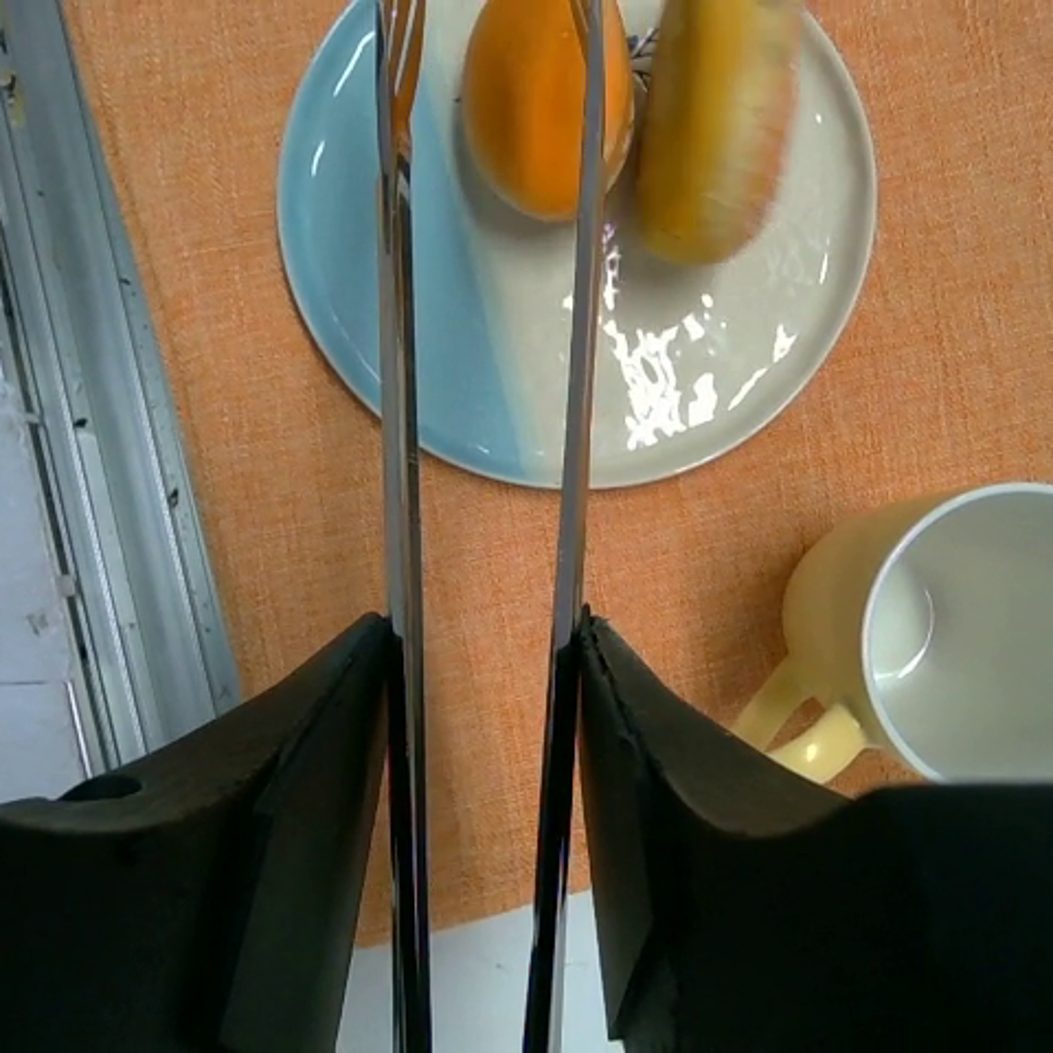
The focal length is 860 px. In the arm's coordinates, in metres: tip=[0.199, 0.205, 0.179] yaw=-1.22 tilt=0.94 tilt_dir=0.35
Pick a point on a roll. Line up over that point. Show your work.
Roll: at (542, 99)
Where the gripper would land: (498, 609)
Error right in the picture ≈ 0.013 m
Error up in the picture ≈ 0.155 m
Picture right, in the arm's axes = (cos(yaw), sin(yaw)) = (cos(-1.22), sin(-1.22)) = (0.344, -0.939)
Picture up, in the arm's axes = (-sin(yaw), cos(yaw)) = (0.939, 0.344)
Move = error right · picture right + error up · picture up = 0.013 · (0.344, -0.939) + 0.155 · (0.939, 0.344) = (0.150, 0.041) m
New position = tip + move = (0.199, 0.205) + (0.150, 0.041) = (0.349, 0.246) m
Distance to move = √(0.150² + 0.041²) = 0.156 m
Lined up already (within 0.02 m)? 0.156 ≥ 0.02, so no
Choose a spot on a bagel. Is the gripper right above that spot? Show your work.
Bagel: at (718, 110)
Where the gripper would land: (498, 609)
Error right in the picture ≈ 0.062 m
Error up in the picture ≈ 0.143 m
Picture right, in the arm's axes = (cos(yaw), sin(yaw)) = (cos(-1.22), sin(-1.22)) = (0.344, -0.939)
Picture up, in the arm's axes = (-sin(yaw), cos(yaw)) = (0.939, 0.344)
Move = error right · picture right + error up · picture up = 0.062 · (0.344, -0.939) + 0.143 · (0.939, 0.344) = (0.156, -0.009) m
New position = tip + move = (0.199, 0.205) + (0.156, -0.009) = (0.355, 0.196) m
Distance to move = √(0.156² + (-0.009)²) = 0.156 m
Lined up (within 0.02 m)? 0.156 ≥ 0.02, so no
